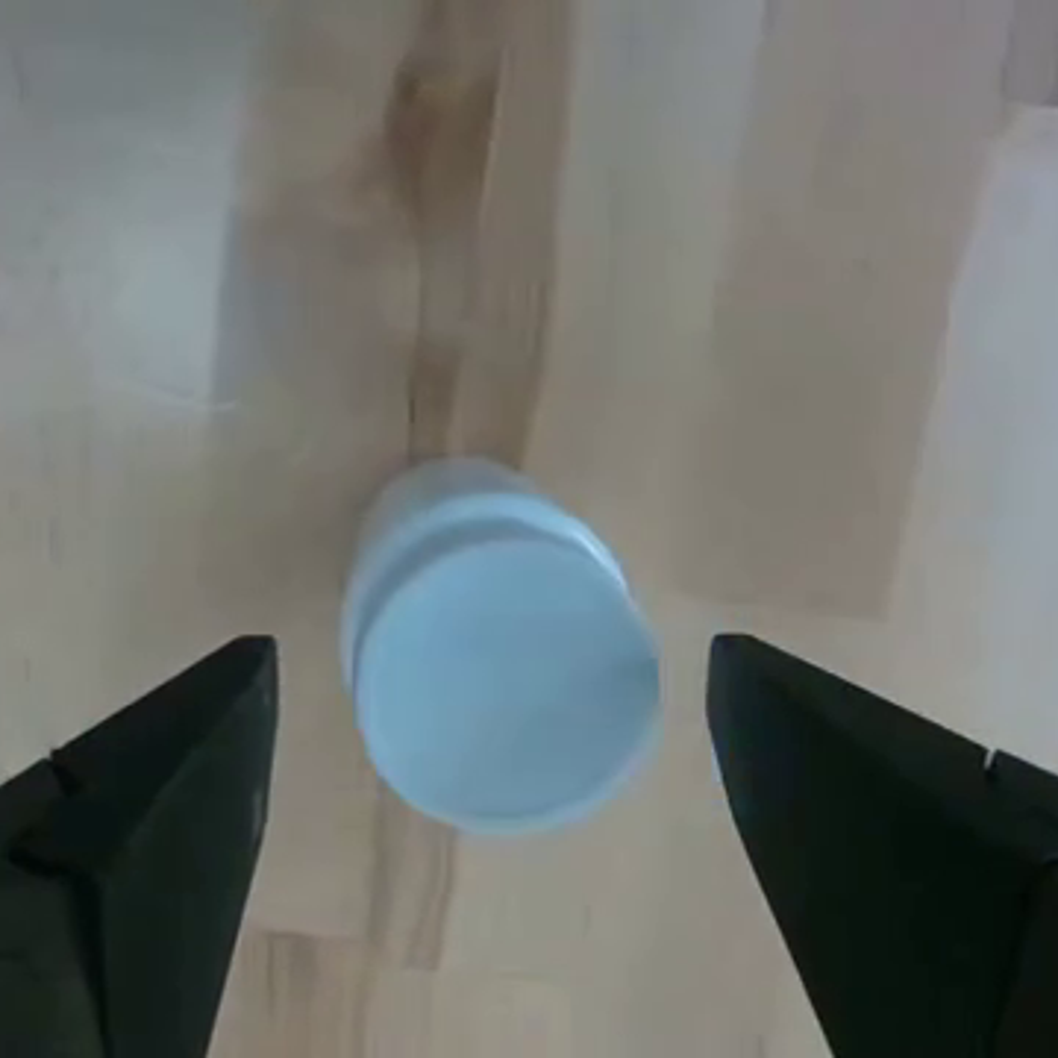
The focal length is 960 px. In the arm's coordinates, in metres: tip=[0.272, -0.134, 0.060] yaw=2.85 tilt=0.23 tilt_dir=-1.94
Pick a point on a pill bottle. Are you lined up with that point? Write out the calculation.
Pill bottle: pixel (495, 680)
Where the gripper would land: (516, 686)
Gap right in the image ≈ -0.002 m
Gap up in the image ≈ 0.001 m
Image right, in the arm's axes = (cos(yaw), sin(yaw)) = (cos(2.85), sin(2.85)) = (-0.958, 0.287)
Image up, in the arm's axes = (-sin(yaw), cos(yaw)) = (-0.287, -0.958)
Move = gap right × image right + gap up × image up = -0.002 × (-0.958, 0.287) + 0.001 × (-0.287, -0.958) = (0.002, -0.002) m
Goal = tip + move = (0.272, -0.134) + (0.002, -0.002) = (0.274, -0.136) m
Distance to move = √(0.002² + (-0.002)²) = 0.003 m
Lined up (within 0.02 m)? 0.003 < 0.02, so yes
